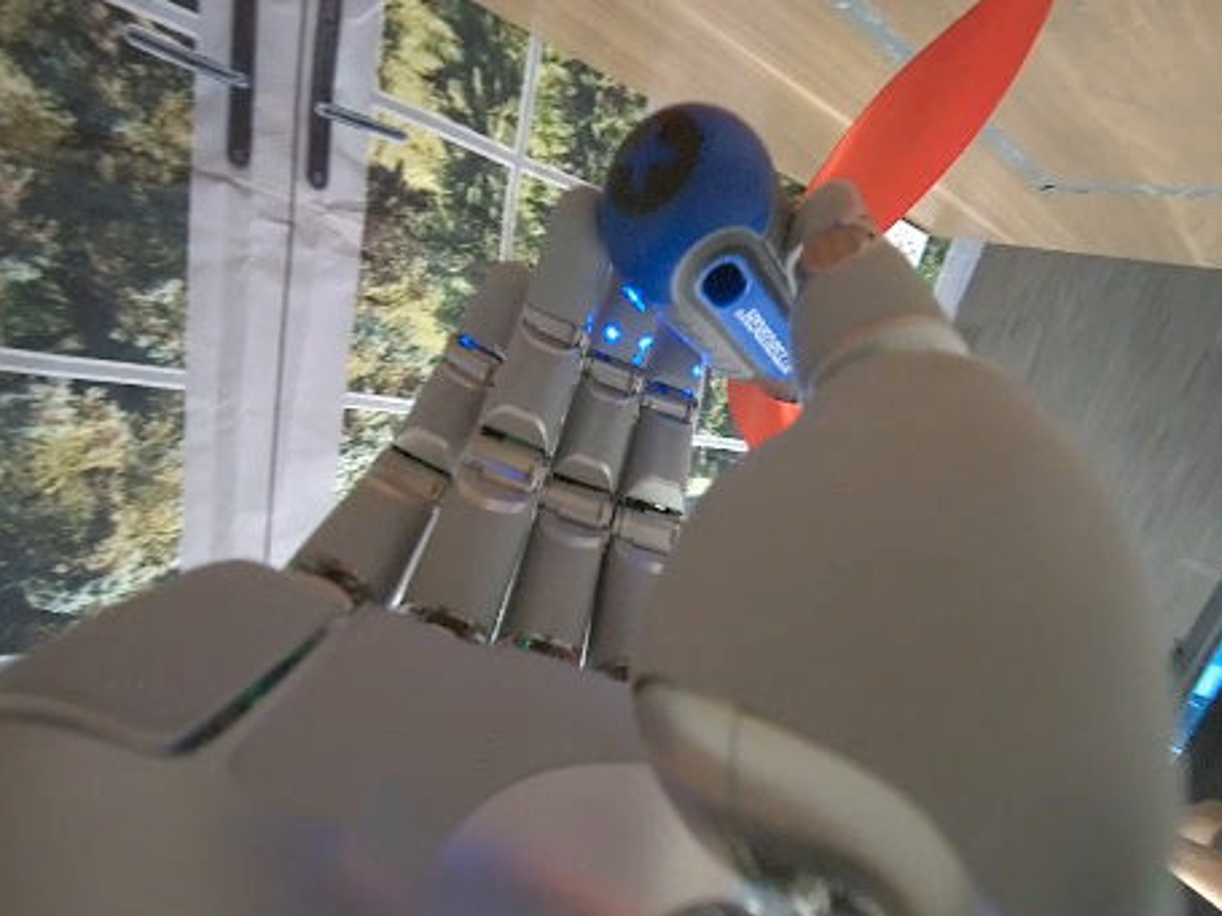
**Question:** In this picture, how far from the camera is the screwdriver in centimeters? Tell me briefly.
**Answer:** Depth: 10.1 cm.

**Question:** Give your best guess for how wide the screwdriver is. Report lengths in centimeters. Answer in a sentence.
**Answer:** I'd put it at 3.0 cm.

